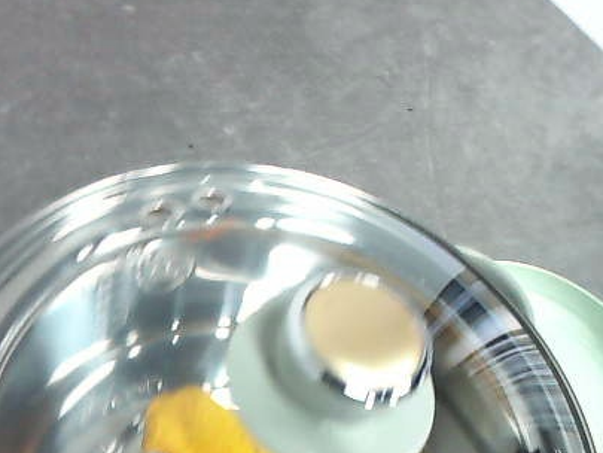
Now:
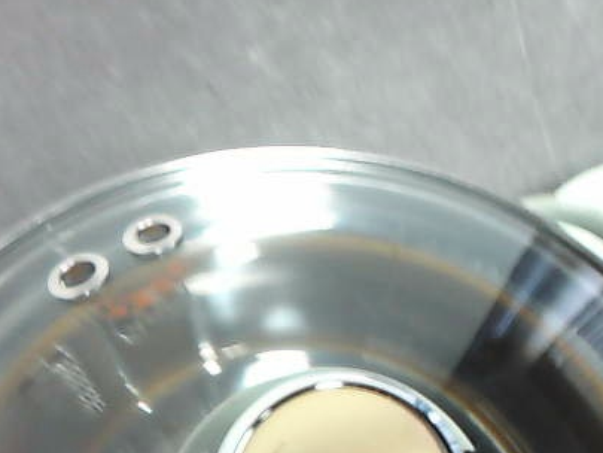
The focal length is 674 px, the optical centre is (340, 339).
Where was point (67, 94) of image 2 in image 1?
[72, 125]
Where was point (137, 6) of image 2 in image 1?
[138, 74]
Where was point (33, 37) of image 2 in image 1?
[46, 76]
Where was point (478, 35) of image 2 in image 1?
[400, 156]
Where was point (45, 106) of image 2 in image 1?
[51, 129]
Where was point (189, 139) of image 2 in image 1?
hidden
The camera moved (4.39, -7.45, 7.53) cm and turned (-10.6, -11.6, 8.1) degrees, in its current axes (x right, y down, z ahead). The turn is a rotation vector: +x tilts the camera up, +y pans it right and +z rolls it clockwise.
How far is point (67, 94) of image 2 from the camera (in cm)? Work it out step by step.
In image 1: (72, 125)
Lens distortion: small
With the camera's turn undone = (72, 125) rotated by (10.6, 11.6, -8.1) degrees = (171, 29)
Shift in x = 171 - 67 = 104 px
Pixels from centre = 171 - 340 = -169 px
Depth = (focal length * move right - pixels from centre * move ahead) / shift = (674 * 4.39 - (-169) * 7.53) / 104 = (2958.86 - (-1272.57)) / 104 = 4231.43 / 104 = 40.7 cm
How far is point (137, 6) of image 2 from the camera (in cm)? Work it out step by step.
In image 1: (138, 74)
Lens distortion: small
With the camera's turn undone = (138, 74) rotated by (10.6, 11.6, -8.1) degrees = (223, -42)
Shift in x = 223 - 137 = 86 px
Pixels from centre = 223 - 340 = -117 px
Depth = (focal length * move right - pixels from centre * move ahead) / shift = (674 * 4.39 - (-117) * 7.53) / 86 = (2958.86 - (-881.01)) / 86 = 3839.87 / 86 = 44.6 cm
